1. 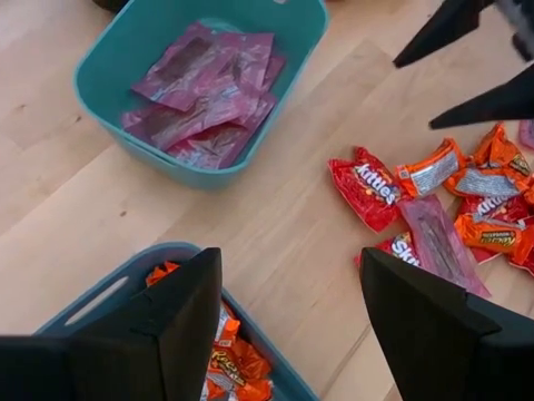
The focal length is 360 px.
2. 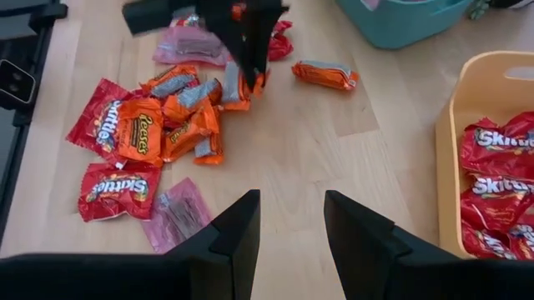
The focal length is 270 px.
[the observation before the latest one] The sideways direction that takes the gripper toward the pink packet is right.
